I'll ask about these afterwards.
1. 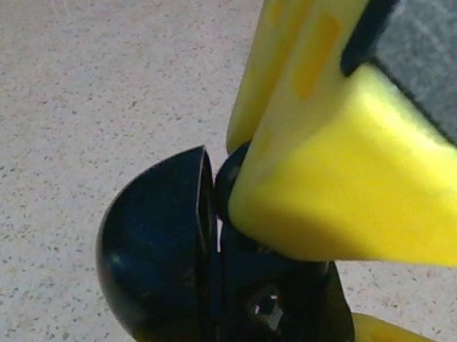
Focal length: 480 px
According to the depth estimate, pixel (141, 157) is 35cm from the camera.
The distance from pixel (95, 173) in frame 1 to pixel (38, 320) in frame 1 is 11cm.
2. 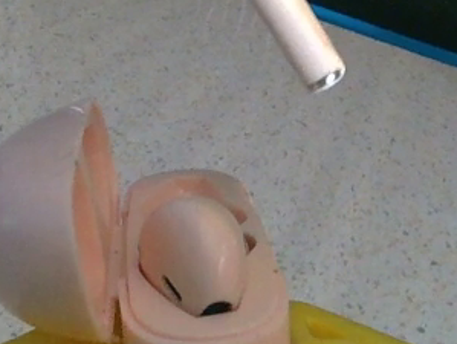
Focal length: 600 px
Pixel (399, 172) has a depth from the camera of 39cm.
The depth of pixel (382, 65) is 52cm.
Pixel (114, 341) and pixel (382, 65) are 49cm apart.
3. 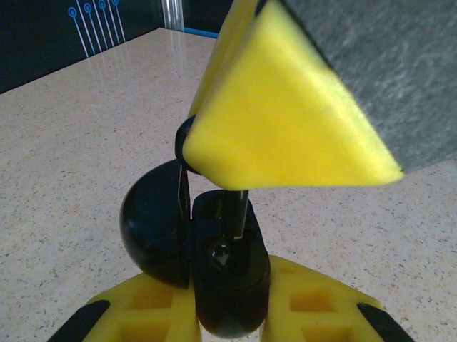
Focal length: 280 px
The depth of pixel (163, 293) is 7cm.
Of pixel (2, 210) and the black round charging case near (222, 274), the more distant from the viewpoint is pixel (2, 210).
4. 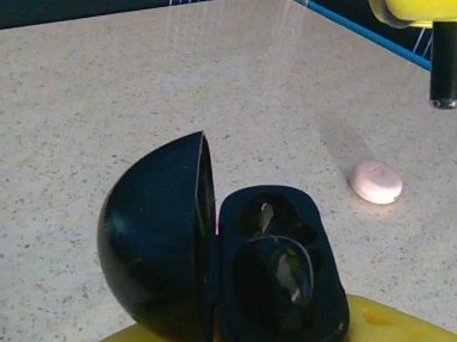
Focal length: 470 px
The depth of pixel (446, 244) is 39cm.
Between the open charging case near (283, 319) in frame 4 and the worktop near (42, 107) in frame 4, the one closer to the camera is the open charging case.
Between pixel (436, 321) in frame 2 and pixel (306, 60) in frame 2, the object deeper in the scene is pixel (436, 321) in frame 2.
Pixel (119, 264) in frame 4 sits 6cm from the camera.
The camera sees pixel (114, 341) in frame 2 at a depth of 7cm.
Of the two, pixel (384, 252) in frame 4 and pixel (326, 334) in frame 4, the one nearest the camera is pixel (326, 334) in frame 4.
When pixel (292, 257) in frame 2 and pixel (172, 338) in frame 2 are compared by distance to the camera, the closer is pixel (172, 338) in frame 2.
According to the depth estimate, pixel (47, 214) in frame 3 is 28cm from the camera.
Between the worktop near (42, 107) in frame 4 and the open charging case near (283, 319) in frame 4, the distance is 43cm.
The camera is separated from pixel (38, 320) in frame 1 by 26cm.
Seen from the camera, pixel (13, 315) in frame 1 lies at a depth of 27cm.
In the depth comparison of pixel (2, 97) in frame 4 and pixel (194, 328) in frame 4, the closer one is pixel (194, 328) in frame 4.
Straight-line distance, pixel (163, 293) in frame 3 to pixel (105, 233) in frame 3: 23cm.
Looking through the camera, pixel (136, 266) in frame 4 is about 6cm away.
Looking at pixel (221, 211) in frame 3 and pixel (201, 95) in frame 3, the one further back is pixel (221, 211) in frame 3.
